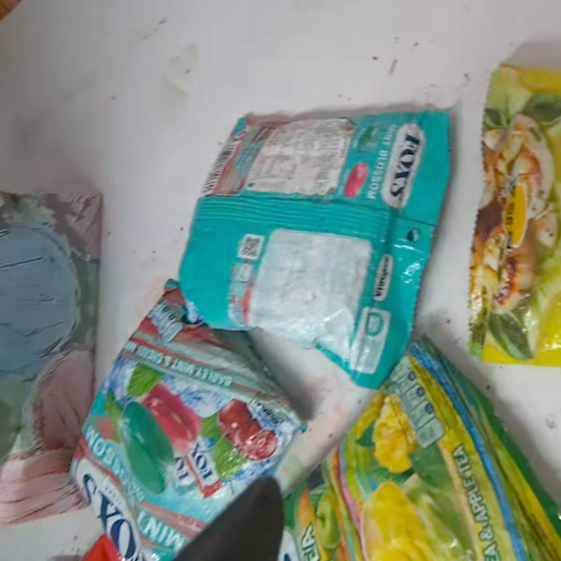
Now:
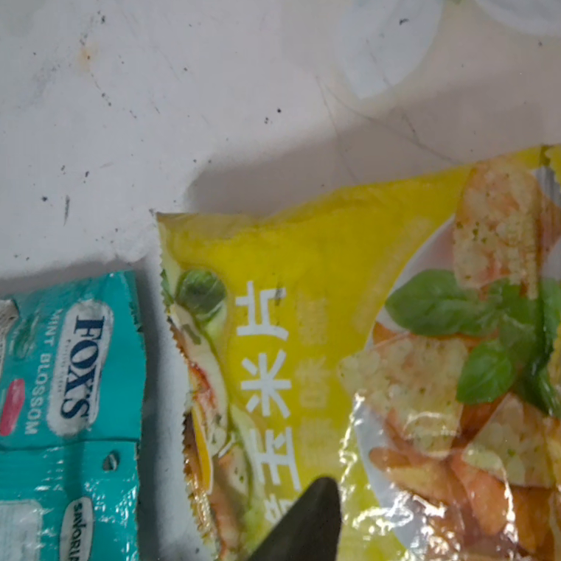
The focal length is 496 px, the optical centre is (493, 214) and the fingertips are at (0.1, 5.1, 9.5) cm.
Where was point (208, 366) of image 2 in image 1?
[543, 156]
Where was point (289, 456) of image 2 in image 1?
out of view
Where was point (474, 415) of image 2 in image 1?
out of view
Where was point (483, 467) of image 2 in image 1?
out of view
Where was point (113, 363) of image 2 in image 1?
[422, 171]
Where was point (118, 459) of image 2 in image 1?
[418, 234]
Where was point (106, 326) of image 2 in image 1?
[421, 145]
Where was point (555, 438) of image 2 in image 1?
out of view
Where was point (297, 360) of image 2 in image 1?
out of view
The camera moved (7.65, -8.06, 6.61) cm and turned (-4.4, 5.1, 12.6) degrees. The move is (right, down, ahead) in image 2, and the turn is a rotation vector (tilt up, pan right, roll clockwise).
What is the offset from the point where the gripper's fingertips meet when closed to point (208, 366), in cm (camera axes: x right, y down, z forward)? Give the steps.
Match in image 1: (543, 156)
Lens distortion: small
With the camera's turn undone = (543, 156) rotated by (4.4, -5.1, -12.6) degrees = (481, 113)
Shift in x = 481 - 208 = 273 px
Pixels from centre = 481 - 493 = -12 px
Depth = (focal length * move right - pixels from centre * move ahead) / shift = (496 * 7.65 - (-12) * 6.61) / 273 = (3794.4 - (-79.32)) / 273 = 3873.72 / 273 = 14.2 cm
Right of the camera: about -8.1 cm
Down from the camera: about 4.0 cm
Offset = (right, down, depth) - fingertips = (-8.1, 4.0, 14.2) - (0.1, 5.1, 9.5) = (-8.2, -1.1, 4.7) cm
Would closing now pinch that exact spot? no
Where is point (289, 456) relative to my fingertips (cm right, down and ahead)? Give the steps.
Match in image 1: out of view, so can't triangulate
Depth: about 12.8 cm
Right of the camera: about -5.3 cm
Down from the camera: about 5.8 cm
Offset = (right, down, depth) - fingertips = (-5.3, 5.8, 12.8) - (0.1, 5.1, 9.5) = (-5.4, 0.7, 3.3) cm
Would closing now pinch that exact spot? no
